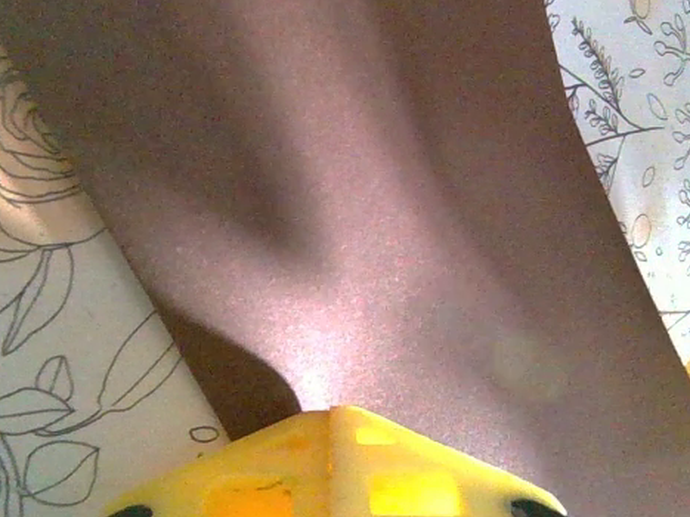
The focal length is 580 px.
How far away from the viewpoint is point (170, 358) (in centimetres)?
7.9

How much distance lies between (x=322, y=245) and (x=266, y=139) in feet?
0.062

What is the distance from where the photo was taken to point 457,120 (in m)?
0.103

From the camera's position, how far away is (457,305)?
0.361 ft

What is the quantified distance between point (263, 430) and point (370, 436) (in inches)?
0.61

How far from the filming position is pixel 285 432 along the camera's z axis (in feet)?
0.274

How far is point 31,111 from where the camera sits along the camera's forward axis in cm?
6.4

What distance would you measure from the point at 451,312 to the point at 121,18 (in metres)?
0.074

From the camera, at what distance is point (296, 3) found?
0.081 metres

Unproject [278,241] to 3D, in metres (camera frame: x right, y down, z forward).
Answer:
(-0.010, -0.003, 0.085)

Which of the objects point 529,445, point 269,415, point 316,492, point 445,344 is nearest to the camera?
point 316,492

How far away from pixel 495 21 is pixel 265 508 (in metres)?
0.090

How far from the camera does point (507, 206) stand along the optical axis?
0.114m

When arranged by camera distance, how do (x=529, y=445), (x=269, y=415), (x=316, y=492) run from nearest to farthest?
(x=316, y=492), (x=269, y=415), (x=529, y=445)

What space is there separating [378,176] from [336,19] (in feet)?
0.083

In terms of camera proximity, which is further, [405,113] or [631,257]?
[631,257]

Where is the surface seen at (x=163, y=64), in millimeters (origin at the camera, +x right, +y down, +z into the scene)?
(-23, -25, 72)

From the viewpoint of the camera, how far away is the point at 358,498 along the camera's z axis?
0.067m

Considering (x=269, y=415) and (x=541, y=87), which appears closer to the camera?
(x=269, y=415)

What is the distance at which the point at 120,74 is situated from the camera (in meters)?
0.069

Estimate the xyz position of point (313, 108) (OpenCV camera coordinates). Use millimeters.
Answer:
(-5, -22, 85)

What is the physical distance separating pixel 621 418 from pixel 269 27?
0.419ft
